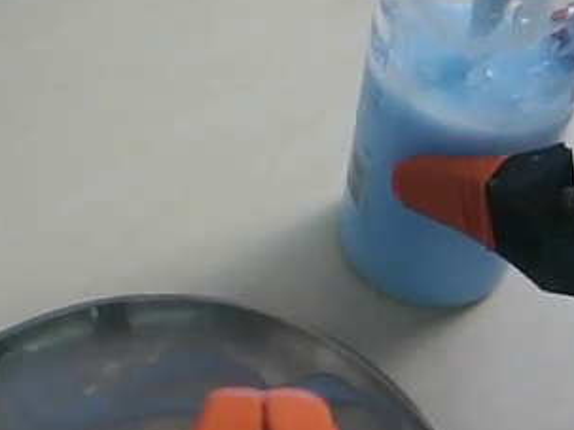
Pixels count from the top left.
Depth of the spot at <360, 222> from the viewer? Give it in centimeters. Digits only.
42

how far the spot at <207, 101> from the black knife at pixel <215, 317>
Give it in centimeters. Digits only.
not visible

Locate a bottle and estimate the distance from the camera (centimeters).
<446, 129>, 34 centimetres

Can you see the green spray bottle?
no

